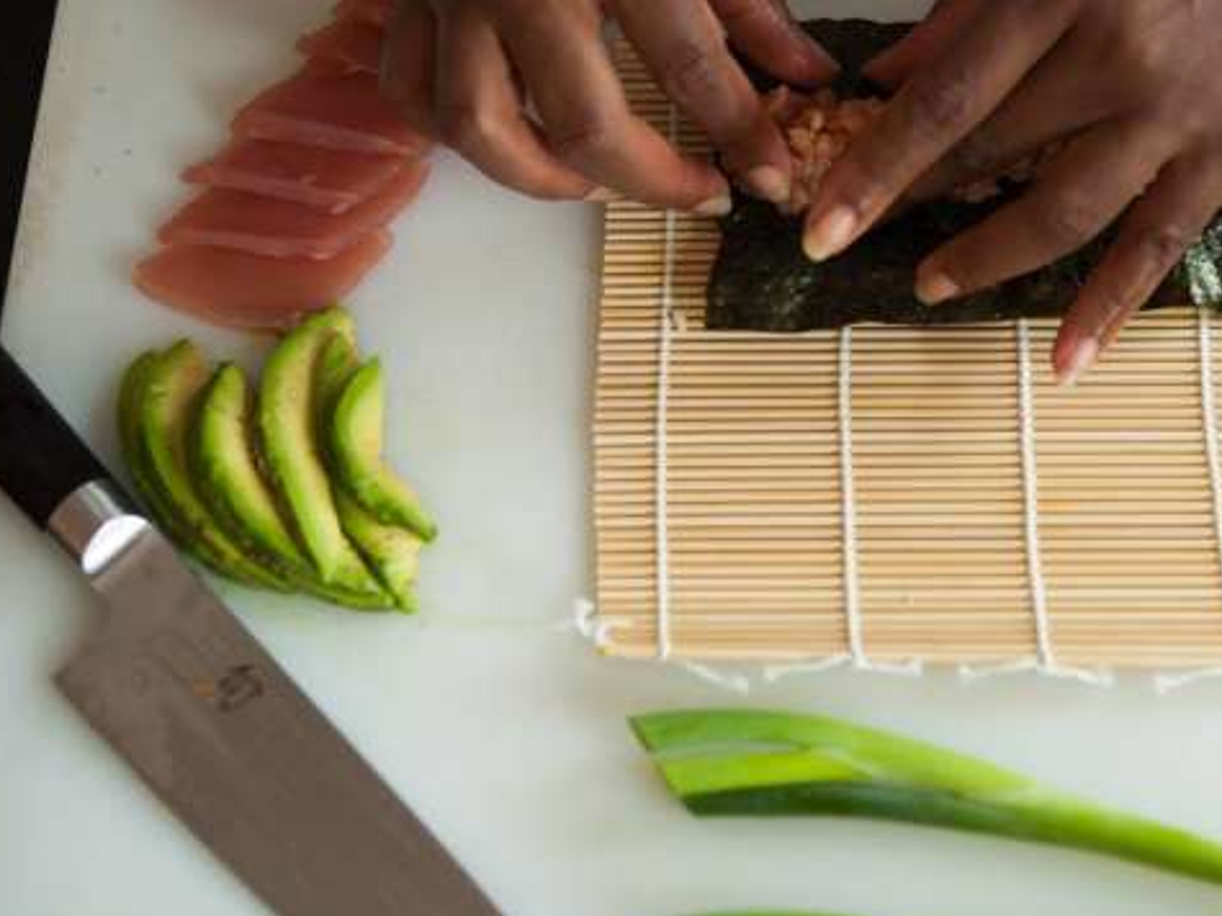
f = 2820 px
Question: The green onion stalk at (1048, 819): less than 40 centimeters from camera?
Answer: No.

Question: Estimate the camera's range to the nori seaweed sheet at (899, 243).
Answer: About 81.1 centimeters.

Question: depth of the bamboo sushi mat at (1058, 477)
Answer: About 80.0 centimeters.

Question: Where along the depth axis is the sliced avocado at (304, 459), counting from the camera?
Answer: About 79.9 centimeters.

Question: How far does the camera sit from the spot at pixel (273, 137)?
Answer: About 84.8 centimeters.

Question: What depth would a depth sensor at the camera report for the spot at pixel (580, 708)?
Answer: About 78.6 centimeters.

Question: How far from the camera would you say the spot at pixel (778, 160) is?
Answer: About 79.0 centimeters.

